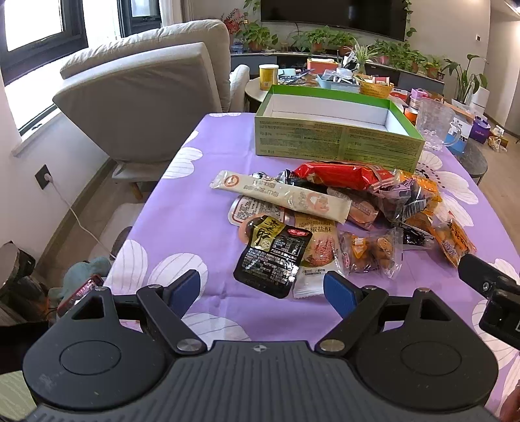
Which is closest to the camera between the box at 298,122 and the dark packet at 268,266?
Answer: the dark packet
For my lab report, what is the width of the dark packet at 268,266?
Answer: about 0.055 m
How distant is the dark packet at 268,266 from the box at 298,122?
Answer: about 0.221 m
